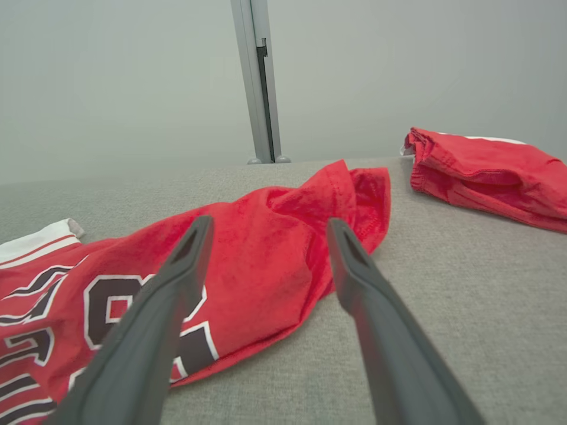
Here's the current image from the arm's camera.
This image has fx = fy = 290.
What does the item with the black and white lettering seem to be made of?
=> Soft woven or knitted fabric
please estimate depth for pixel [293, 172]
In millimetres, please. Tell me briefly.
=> Around 379mm.
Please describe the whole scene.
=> Two dark gripper fingers reach in over a flat grey surface. A red garment with black and white markings lies spread out on the left, and another red piece of cloth lies bunched up on the right. Behind them is a plain pale wall or panel with a metal post standing against it.
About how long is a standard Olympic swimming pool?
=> A standard Olympic swimming pool is 50 metres long.
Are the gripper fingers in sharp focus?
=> No, they look blurry, while the cloth behind them is clearer.
